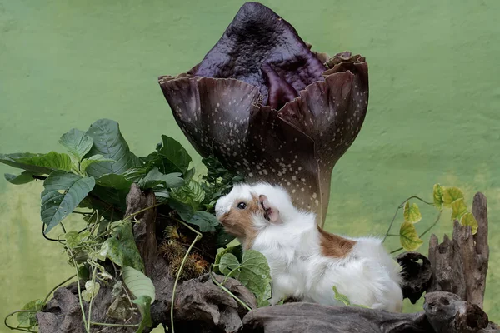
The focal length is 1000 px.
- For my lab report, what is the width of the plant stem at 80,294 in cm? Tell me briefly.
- Maybe 0.3 cm.
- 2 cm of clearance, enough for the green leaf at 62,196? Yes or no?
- No
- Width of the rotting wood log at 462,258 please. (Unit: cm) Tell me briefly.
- It measures about 7.2 cm.
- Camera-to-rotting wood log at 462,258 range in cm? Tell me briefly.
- Estimated at 121.9 cm.
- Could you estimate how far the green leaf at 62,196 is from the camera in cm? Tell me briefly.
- Somewhere near 112.6 cm.
